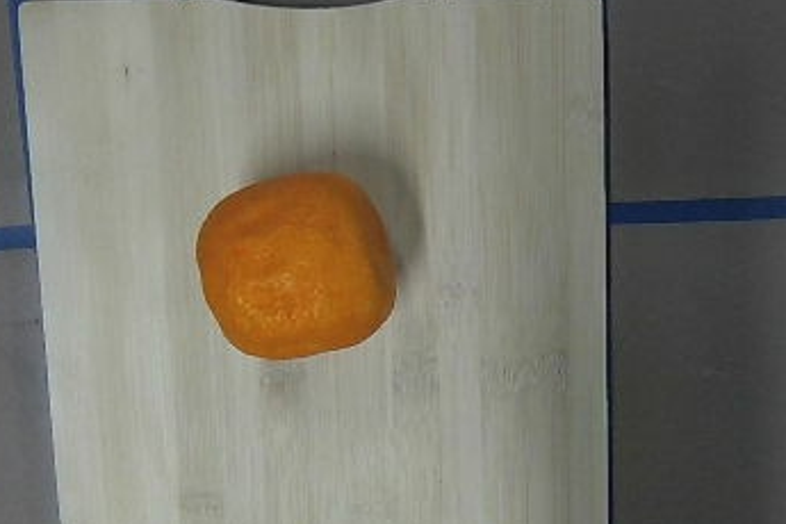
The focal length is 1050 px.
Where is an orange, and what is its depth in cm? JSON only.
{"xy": [295, 254], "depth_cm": 39.4}
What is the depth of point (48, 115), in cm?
43.7
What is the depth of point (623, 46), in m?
0.45
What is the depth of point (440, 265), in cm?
45.1
